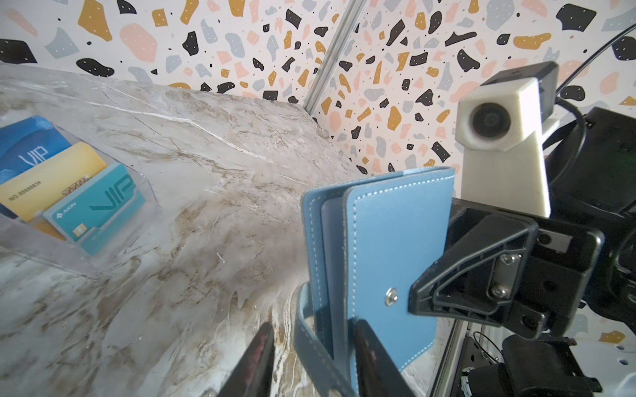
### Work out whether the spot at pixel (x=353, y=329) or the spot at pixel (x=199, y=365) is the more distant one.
the spot at pixel (x=199, y=365)

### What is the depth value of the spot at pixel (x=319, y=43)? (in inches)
about 26.3 inches

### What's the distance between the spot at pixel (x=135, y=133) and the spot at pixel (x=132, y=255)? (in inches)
about 8.3 inches

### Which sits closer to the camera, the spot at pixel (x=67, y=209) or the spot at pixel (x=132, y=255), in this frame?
the spot at pixel (x=67, y=209)

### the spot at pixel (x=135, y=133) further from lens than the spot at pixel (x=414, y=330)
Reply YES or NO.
YES

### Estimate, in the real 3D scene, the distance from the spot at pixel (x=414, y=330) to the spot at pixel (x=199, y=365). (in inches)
about 8.3 inches

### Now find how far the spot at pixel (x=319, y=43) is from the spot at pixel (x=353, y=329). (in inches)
about 30.2 inches

